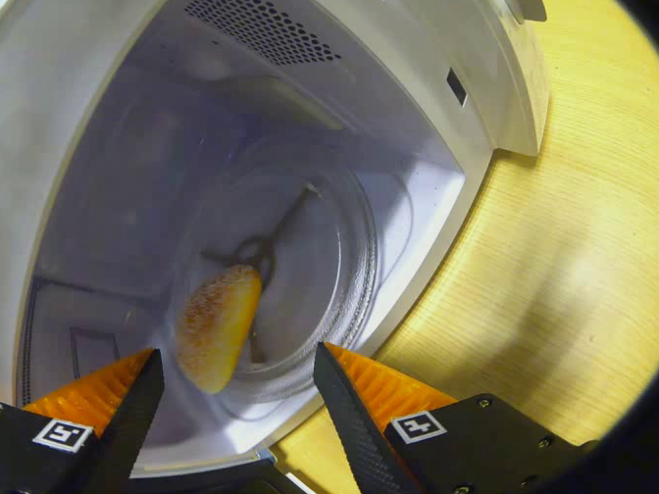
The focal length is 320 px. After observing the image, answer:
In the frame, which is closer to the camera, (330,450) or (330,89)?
(330,89)

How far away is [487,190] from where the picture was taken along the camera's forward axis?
225mm

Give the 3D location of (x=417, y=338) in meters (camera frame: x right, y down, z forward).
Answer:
(0.071, 0.078, 0.226)

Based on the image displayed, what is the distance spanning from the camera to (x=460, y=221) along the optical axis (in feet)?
0.695

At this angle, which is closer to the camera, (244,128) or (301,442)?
(301,442)

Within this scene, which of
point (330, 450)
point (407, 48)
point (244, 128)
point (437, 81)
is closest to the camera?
point (407, 48)

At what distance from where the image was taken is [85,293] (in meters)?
0.346

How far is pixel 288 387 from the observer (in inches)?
8.73

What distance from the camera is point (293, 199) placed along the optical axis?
11.74 inches

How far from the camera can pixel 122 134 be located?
0.301 m

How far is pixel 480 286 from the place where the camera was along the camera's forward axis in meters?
0.211

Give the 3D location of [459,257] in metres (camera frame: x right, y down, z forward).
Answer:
(0.101, 0.010, 0.227)

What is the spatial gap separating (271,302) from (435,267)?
0.143 meters

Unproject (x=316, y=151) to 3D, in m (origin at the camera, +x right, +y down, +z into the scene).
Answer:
(-0.009, -0.104, 0.292)

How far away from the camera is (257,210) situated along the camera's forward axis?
330 mm

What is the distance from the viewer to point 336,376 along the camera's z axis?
0.121 m

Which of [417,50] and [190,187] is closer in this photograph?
[417,50]

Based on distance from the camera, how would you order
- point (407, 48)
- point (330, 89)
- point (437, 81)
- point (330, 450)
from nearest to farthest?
point (407, 48)
point (437, 81)
point (330, 89)
point (330, 450)

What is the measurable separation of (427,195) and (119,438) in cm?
22.0

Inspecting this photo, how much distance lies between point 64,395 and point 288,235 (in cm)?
23.5

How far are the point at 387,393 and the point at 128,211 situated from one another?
1.308 ft

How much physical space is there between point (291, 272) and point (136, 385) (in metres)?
0.185

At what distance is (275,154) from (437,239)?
0.714 feet
